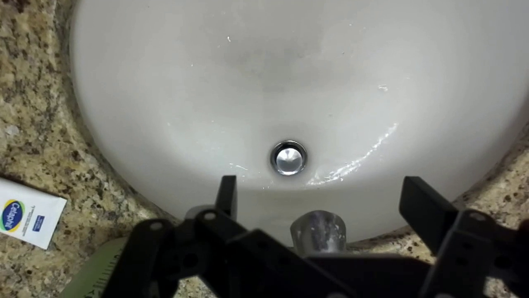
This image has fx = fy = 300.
Is the round metal drain too wide for a parallel gripper with a 0.08 m stroke?
(A) No
(B) Yes
(A)
Should the round metal drain go down or up in the frame in order to reach the basin at [382, 81]?
(A) down
(B) up
(B)
In the picture, would the round metal drain be moved right or left to get to the basin at [382, 81]?
(A) left
(B) right
(B)
